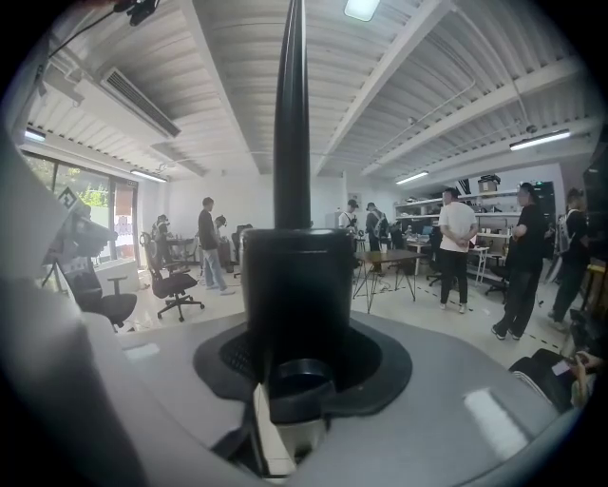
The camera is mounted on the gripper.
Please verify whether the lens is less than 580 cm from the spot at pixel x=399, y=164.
yes
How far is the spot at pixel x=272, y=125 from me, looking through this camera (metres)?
approx. 2.038 m
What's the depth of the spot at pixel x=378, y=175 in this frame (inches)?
approx. 168.5 in
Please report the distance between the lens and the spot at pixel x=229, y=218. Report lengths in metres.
approx. 3.818 m
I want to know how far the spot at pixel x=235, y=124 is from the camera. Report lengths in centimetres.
approx. 166.6 cm
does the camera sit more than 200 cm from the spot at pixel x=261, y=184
yes
